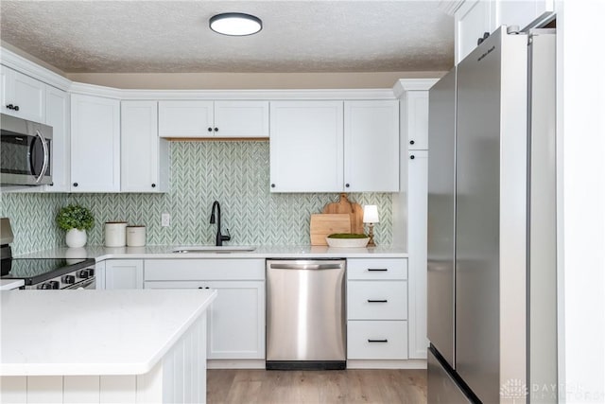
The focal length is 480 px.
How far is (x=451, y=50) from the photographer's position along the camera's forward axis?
3518 mm

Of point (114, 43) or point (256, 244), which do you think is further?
point (256, 244)

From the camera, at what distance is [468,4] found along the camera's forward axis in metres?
2.16

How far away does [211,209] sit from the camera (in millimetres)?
4121

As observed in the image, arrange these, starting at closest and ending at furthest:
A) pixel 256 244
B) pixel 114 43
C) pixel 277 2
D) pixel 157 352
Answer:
pixel 157 352, pixel 277 2, pixel 114 43, pixel 256 244

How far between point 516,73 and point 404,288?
8.16ft

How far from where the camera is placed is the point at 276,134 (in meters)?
3.79

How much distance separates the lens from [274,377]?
11.1ft

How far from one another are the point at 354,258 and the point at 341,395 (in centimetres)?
95

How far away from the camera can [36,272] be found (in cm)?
264

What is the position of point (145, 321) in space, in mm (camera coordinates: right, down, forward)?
(-486, 368, 1474)

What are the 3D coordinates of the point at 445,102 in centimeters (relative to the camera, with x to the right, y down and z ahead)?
(52, -36, 174)

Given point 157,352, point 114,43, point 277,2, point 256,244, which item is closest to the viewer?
point 157,352

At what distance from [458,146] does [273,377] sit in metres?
2.40

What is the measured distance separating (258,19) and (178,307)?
6.08ft

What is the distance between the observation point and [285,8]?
268cm

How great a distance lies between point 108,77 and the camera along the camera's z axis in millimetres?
4129

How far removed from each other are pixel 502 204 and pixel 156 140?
308cm

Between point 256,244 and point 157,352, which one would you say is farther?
point 256,244

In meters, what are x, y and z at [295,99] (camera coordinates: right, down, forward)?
(-0.06, -0.81, 3.79)

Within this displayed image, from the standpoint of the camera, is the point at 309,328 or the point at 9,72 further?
the point at 309,328

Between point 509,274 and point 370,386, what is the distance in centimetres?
225

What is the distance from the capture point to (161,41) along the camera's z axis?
10.7 feet
